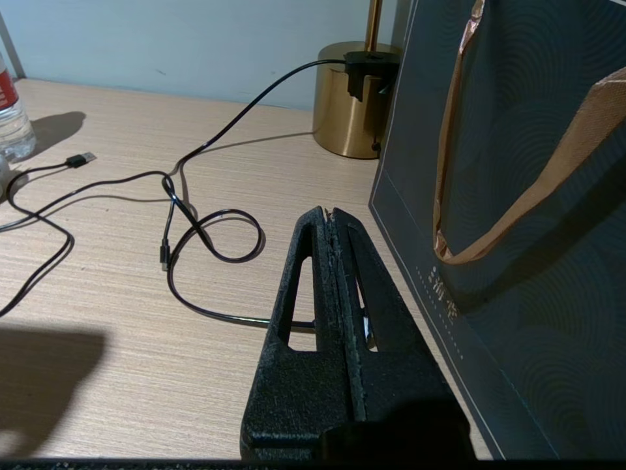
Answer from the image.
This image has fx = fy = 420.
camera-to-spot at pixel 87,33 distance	55.5 cm.
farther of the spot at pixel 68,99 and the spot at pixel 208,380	The spot at pixel 68,99.
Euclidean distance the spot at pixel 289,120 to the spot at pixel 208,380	37.9 cm.
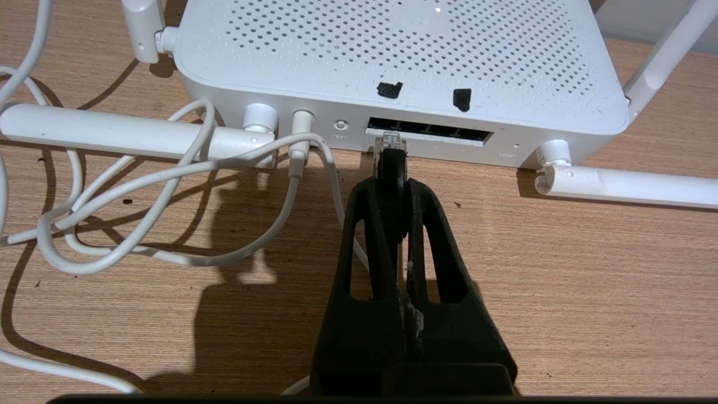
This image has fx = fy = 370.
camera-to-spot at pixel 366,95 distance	14.3 cm.
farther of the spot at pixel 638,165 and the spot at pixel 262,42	The spot at pixel 638,165.
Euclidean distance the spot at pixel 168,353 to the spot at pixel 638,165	24.5 cm.
